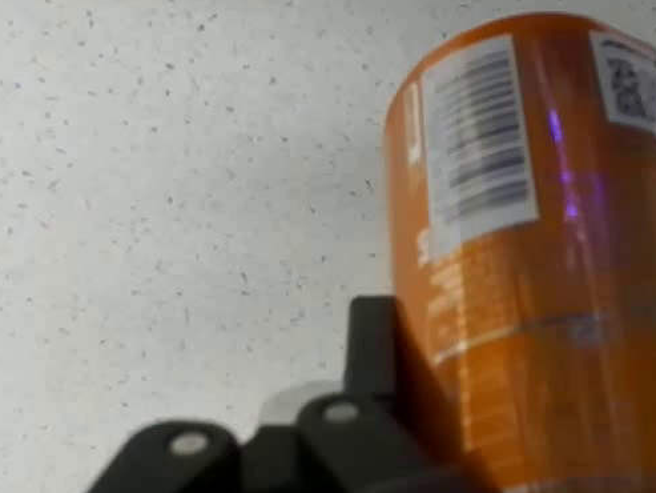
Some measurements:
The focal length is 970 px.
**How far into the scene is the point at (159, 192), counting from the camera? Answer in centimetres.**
The point at (159, 192) sits about 40.2 cm away.

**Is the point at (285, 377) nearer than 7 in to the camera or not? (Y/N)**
N

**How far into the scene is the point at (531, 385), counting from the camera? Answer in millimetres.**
That's 126 mm.

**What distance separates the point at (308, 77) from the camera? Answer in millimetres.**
375 mm, roughly.

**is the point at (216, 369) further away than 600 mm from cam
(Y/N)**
N

